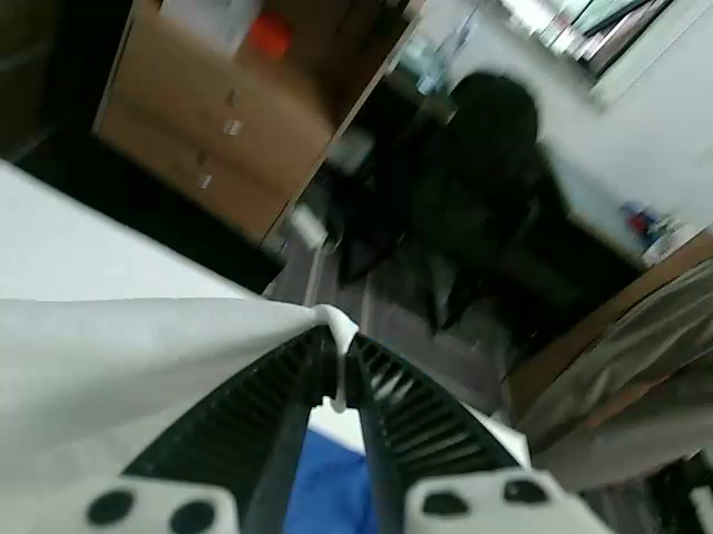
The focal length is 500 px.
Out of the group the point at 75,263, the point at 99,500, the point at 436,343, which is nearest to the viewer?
the point at 99,500

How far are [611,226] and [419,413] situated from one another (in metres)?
2.246

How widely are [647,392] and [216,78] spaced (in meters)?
1.587

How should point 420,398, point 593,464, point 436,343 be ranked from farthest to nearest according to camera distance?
point 436,343, point 593,464, point 420,398

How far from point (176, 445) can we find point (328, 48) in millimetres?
1709

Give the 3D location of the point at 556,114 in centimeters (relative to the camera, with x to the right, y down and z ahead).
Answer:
(101.4, -72.5, 250.4)

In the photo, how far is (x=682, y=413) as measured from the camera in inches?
59.55

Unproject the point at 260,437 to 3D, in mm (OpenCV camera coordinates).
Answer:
(-16, 32, 91)

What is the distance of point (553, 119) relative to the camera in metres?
2.519

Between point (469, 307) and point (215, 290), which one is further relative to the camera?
point (469, 307)

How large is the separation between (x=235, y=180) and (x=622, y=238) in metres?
1.543

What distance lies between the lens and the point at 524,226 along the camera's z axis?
1.989 metres

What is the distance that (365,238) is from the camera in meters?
2.254

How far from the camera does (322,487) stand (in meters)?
0.467

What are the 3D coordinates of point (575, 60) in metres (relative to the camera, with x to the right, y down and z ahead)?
(1.043, -0.931, 2.359)

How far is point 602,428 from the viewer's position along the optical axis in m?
1.676

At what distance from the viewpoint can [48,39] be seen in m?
1.328

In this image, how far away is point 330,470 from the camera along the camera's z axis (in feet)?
1.587

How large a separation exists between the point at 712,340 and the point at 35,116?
79.51 inches

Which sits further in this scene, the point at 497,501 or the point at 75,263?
the point at 75,263

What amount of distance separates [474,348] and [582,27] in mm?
1525

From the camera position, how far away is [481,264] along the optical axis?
2102mm

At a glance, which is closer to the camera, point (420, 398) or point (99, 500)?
point (99, 500)
